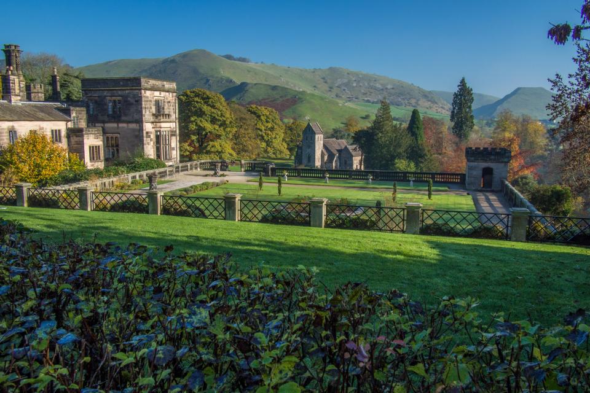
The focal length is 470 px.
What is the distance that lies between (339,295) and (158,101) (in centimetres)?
4397

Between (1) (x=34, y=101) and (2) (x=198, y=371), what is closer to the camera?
(2) (x=198, y=371)

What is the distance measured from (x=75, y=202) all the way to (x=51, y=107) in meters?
20.4

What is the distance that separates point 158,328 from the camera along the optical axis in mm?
4598

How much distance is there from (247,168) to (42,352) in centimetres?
5133

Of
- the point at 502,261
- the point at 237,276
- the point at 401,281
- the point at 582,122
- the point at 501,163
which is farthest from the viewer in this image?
the point at 501,163

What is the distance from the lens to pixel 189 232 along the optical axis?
15.3m

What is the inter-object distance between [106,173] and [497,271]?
30.3 metres

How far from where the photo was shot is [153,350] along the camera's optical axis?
11.8 feet

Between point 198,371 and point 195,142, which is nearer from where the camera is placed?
point 198,371

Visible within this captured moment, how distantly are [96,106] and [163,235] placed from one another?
110 ft

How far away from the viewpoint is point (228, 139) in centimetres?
6744

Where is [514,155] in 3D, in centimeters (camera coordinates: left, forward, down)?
(-2887, 6131, -537)

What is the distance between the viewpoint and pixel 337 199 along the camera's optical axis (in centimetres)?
3155

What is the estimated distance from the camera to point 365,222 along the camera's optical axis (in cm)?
1912

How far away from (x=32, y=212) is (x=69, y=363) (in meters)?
17.8

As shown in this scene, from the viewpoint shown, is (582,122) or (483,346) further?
(582,122)

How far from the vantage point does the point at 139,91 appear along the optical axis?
4275 cm

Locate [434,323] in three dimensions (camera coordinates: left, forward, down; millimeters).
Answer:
(-1705, 5691, 1555)

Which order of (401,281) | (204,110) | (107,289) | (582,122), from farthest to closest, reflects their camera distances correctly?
(204,110) > (582,122) > (401,281) > (107,289)

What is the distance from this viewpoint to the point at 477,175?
41.5 m

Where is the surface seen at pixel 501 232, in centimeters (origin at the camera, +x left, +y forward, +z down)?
(-786, 1780, 137)

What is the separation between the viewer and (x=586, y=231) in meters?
16.9
